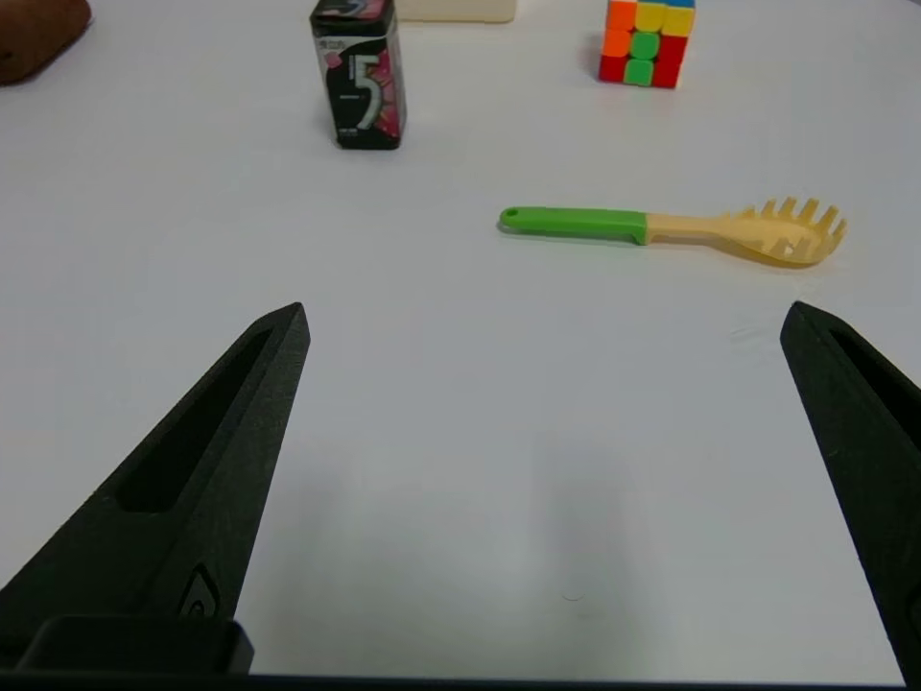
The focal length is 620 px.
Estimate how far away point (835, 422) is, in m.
0.10
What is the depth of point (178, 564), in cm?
6.9
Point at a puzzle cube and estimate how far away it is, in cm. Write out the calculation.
Location: (649, 30)
Edge pixels: (605, 35), (686, 45)
Size in pixels = √((686 − 605)² + (45 − 35)²) = 82 px
Real size ≈ 5.4 cm
Depth = focal length × real size / size in pixels = 620 × 5.4 / 82 = 40.8 cm
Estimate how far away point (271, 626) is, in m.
0.21
